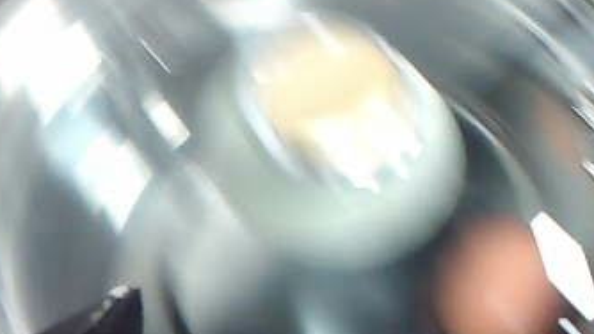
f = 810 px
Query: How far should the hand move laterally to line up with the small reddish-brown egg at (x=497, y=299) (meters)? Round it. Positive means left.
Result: -0.03
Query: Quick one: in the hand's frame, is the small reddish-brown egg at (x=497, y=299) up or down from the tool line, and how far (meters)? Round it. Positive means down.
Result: 0.10
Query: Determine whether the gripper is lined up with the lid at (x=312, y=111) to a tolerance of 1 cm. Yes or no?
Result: No
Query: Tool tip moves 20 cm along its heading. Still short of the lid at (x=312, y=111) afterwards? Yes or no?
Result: No
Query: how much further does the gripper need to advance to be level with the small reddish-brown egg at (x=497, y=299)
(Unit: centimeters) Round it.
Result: 17
